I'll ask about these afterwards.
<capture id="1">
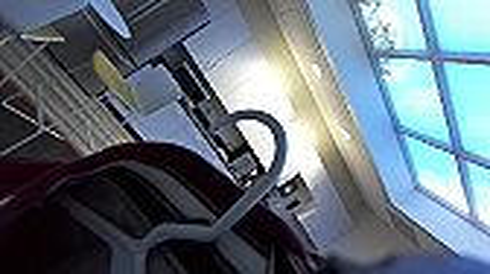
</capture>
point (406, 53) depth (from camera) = 2.90 metres
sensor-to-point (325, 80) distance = 3.71 metres
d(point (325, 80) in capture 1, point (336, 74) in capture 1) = 0.35 metres
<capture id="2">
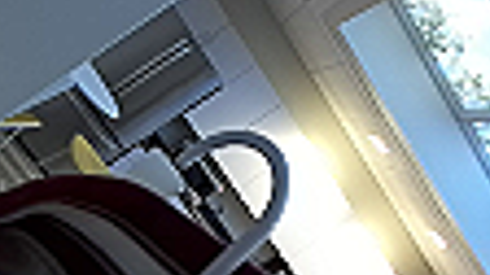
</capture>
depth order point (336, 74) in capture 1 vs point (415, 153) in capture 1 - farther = point (415, 153) in capture 1
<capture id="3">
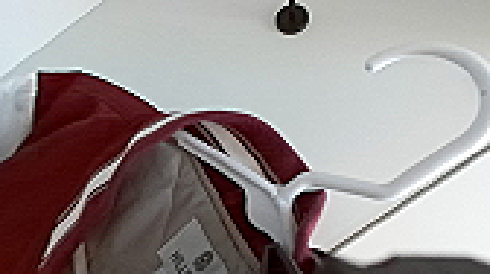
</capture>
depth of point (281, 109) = 0.32 metres
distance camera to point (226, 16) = 0.35 metres
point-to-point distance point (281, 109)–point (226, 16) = 0.15 metres
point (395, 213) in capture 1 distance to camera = 4.51 metres
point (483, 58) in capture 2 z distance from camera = 2.89 metres
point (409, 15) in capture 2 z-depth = 3.18 metres
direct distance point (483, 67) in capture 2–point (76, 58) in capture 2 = 3.17 metres
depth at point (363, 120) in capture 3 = 0.30 metres
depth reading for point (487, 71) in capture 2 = 2.95 metres
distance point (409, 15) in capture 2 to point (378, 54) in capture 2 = 0.35 metres
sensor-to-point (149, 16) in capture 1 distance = 2.97 metres
